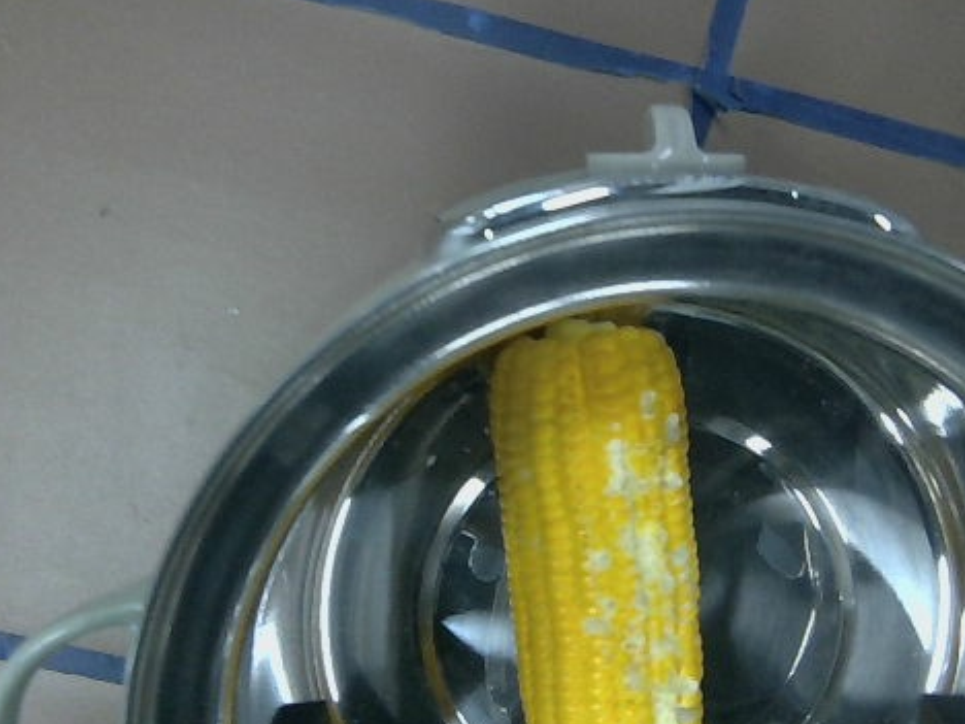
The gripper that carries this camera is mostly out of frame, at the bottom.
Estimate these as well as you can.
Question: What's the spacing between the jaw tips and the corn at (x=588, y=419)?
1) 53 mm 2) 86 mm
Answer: 2) 86 mm

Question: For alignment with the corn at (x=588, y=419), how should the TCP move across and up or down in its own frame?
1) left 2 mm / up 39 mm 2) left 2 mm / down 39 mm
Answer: 1) left 2 mm / up 39 mm

